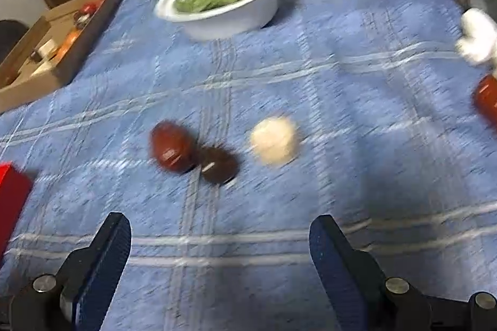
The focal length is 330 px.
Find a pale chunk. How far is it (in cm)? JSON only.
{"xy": [275, 139], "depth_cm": 20.5}
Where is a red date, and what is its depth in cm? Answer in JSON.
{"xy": [171, 147], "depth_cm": 22.7}
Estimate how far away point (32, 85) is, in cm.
40.5
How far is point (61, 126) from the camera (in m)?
0.350
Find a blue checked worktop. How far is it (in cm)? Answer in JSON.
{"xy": [241, 316], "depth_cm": 15.2}
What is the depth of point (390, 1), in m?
0.300
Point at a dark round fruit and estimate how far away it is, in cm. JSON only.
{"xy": [218, 166], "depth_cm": 20.9}
